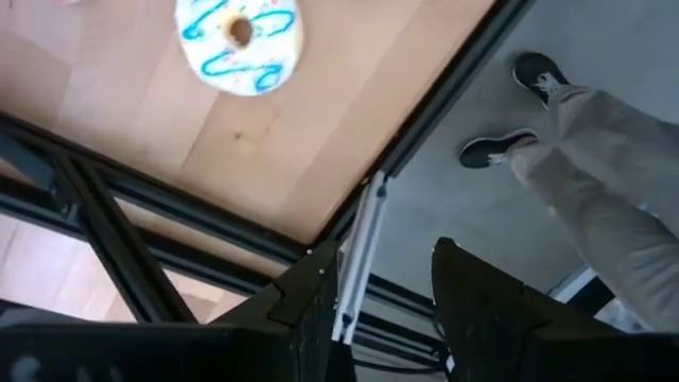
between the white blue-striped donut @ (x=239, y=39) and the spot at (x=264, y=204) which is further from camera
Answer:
The spot at (x=264, y=204)
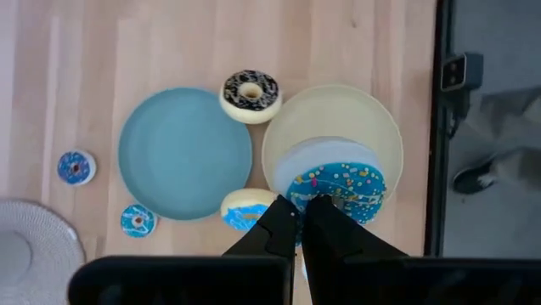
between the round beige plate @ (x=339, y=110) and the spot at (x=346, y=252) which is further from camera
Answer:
The round beige plate @ (x=339, y=110)
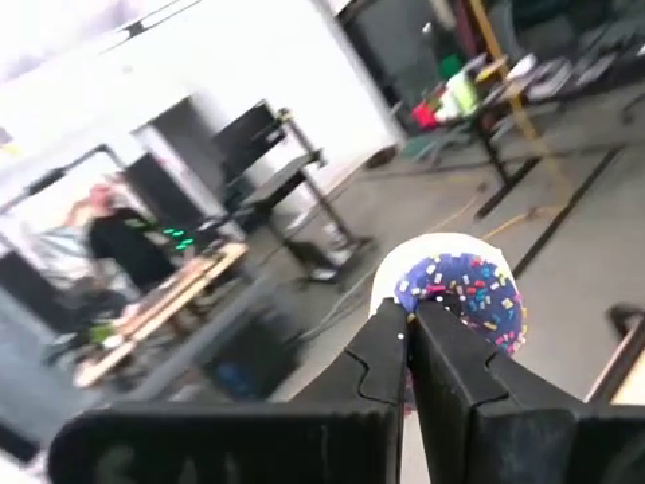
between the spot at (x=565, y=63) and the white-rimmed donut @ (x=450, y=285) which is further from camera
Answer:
The spot at (x=565, y=63)
